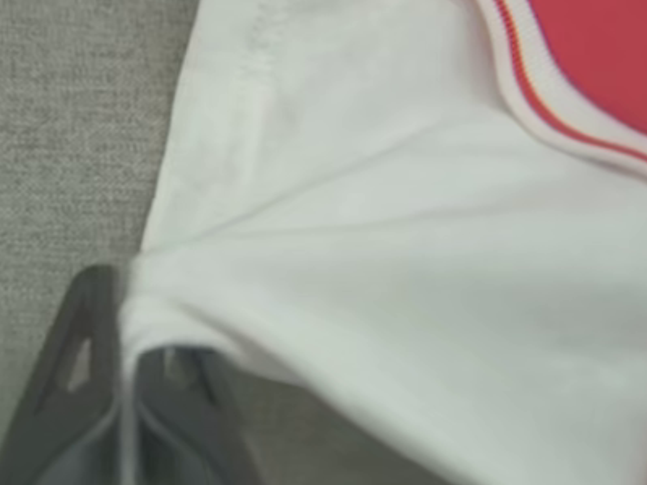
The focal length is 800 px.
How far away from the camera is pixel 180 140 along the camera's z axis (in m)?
0.15

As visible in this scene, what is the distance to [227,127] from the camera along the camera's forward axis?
15.6 centimetres

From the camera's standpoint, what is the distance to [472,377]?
14.2 centimetres

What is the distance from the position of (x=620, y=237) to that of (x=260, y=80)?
70 mm

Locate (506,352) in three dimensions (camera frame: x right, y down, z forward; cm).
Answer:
(2.9, 1.8, 14.6)

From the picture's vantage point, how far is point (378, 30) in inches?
6.90

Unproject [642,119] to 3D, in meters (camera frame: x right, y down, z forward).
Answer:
(0.066, -0.027, 0.192)

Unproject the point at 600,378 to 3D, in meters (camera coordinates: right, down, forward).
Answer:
(0.046, 0.023, 0.153)

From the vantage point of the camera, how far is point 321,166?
0.518ft

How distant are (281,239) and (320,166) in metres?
0.03

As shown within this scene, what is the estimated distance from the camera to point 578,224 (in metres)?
0.15

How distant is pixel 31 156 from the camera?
0.14m

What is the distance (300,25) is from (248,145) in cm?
3.1

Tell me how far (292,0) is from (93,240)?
69 mm

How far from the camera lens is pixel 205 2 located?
161 mm

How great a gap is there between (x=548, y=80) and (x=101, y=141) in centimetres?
9.4

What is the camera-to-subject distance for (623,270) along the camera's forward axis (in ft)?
0.50
